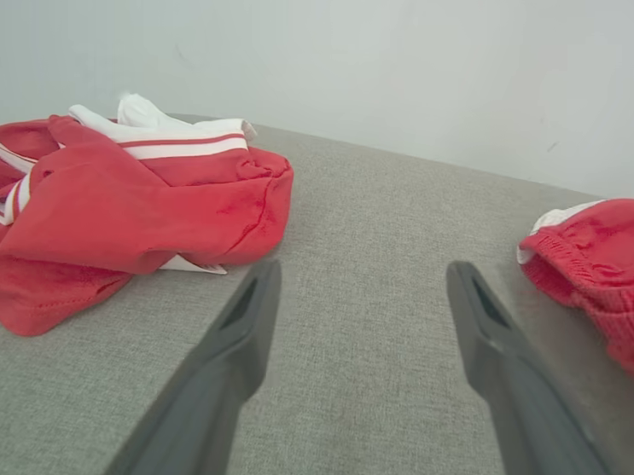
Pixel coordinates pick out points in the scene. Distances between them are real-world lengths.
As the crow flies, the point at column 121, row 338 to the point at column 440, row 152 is 552 millimeters.
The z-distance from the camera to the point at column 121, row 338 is 216 millimeters.
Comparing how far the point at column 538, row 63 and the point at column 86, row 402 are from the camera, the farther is the point at column 538, row 63.
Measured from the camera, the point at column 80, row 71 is 671 millimeters away.
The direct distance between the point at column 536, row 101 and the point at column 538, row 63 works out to 52 millimeters.
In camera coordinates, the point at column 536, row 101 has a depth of 585 millimeters.
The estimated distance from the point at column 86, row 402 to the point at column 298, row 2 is 558 millimeters.
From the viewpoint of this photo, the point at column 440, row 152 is 643 millimeters away.
